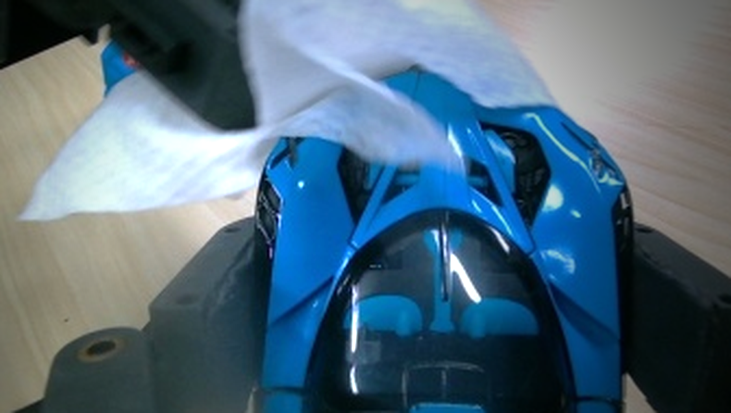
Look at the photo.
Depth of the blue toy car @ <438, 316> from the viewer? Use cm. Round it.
7 cm
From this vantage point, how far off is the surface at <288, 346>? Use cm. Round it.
7 cm
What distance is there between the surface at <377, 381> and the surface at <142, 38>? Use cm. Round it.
9 cm
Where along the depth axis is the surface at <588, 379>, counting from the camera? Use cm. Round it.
7 cm
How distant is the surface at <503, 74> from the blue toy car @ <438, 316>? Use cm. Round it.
4 cm
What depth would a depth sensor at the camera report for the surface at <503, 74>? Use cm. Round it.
8 cm
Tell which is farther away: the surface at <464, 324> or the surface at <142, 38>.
the surface at <142, 38>
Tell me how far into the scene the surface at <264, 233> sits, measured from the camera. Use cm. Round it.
8 cm
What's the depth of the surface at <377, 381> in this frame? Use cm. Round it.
7 cm
